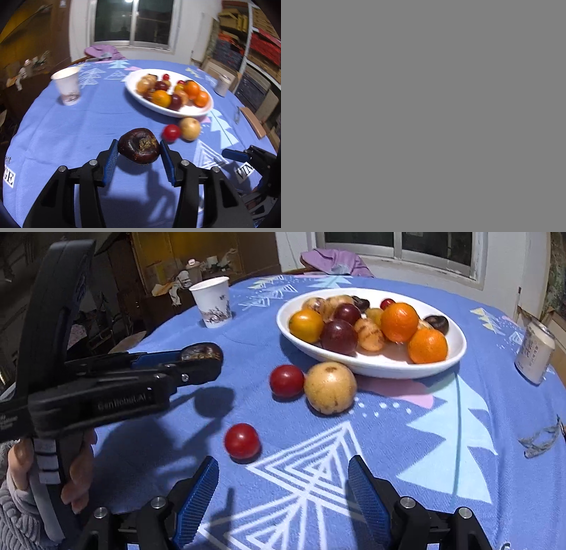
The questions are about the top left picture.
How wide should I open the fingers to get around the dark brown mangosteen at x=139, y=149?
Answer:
3.9cm.
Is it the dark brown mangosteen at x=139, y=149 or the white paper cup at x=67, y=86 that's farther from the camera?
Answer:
The white paper cup.
